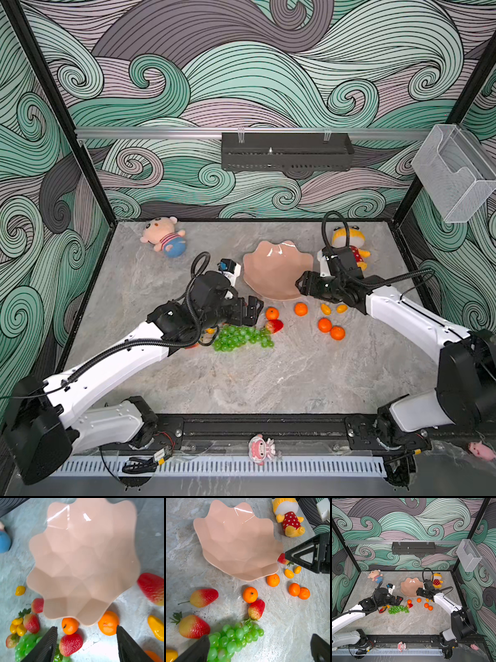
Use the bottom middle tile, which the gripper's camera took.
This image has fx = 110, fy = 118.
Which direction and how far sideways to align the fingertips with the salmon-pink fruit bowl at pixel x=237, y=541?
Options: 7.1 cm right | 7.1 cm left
7.1 cm left
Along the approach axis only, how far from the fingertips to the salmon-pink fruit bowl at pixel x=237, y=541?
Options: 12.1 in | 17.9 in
12.1 in
